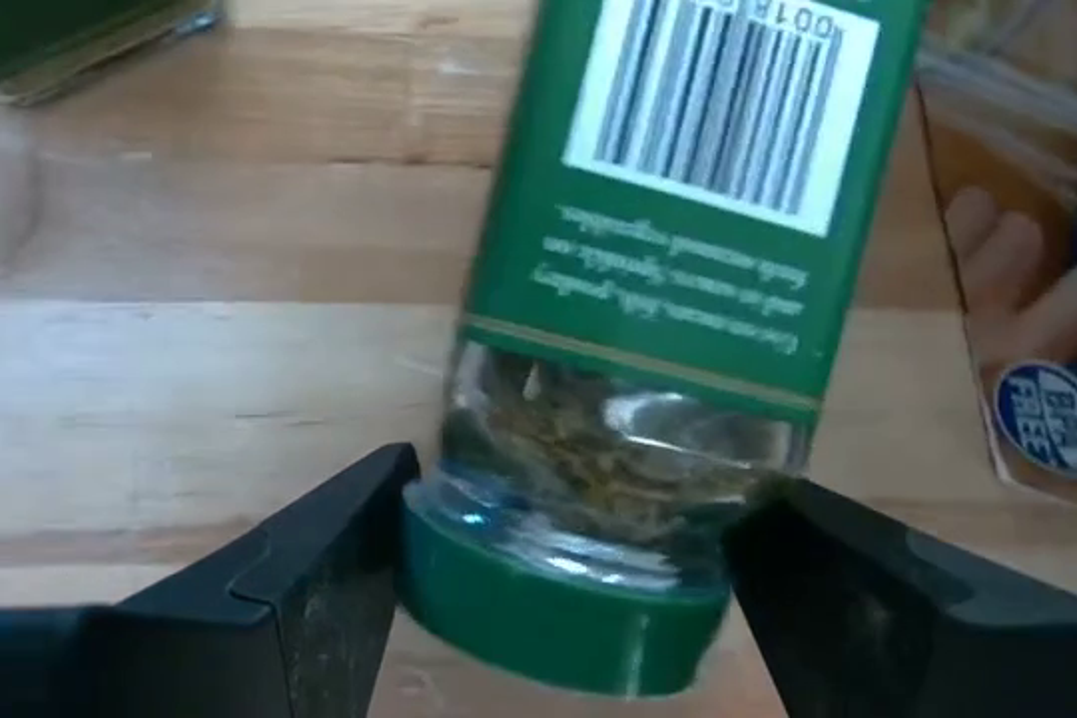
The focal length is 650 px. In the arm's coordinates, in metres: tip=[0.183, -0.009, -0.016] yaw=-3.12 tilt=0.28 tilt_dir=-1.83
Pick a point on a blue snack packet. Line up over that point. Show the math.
Blue snack packet: pixel (1032, 300)
Going straight down, the gripper lands at: (564, 471)
Offset right in the picture ≈ 0.075 m
Offset up in the picture ≈ 0.029 m
Picture right, in the arm's axes = (cos(yaw), sin(yaw)) = (cos(-3.12), sin(-3.12)) = (-1.000, -0.022)
Picture up, in the arm's axes = (-sin(yaw), cos(yaw)) = (0.022, -1.000)
Move = offset right × picture right + offset up × picture up = 0.075 × (-1.000, -0.022) + 0.029 × (0.022, -1.000) = (-0.074, -0.031) m
New position = tip + move = (0.183, -0.009) + (-0.074, -0.031) = (0.109, -0.040) m
Distance to move = √((-0.074)² + (-0.031)²) = 0.080 m
Lined up already (within 0.02 m)? 0.080 ≥ 0.02, so no
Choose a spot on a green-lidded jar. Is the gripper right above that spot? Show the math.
Green-lidded jar: pixel (621, 399)
Going straight down, the gripper lands at: (564, 471)
Offset right in the picture ≈ -0.002 m
Offset up in the picture ≈ 0.018 m
Picture right, in the arm's axes = (cos(yaw), sin(yaw)) = (cos(-3.12), sin(-3.12)) = (-1.000, -0.022)
Picture up, in the arm's axes = (-sin(yaw), cos(yaw)) = (0.022, -1.000)
Move = offset right × picture right + offset up × picture up = -0.002 × (-1.000, -0.022) + 0.018 × (0.022, -1.000) = (0.002, -0.018) m
New position = tip + move = (0.183, -0.009) + (0.002, -0.018) = (0.185, -0.027) m
Distance to move = √(0.002² + (-0.018)²) = 0.018 m
Lined up (within 0.02 m)? 0.018 < 0.02, so yes
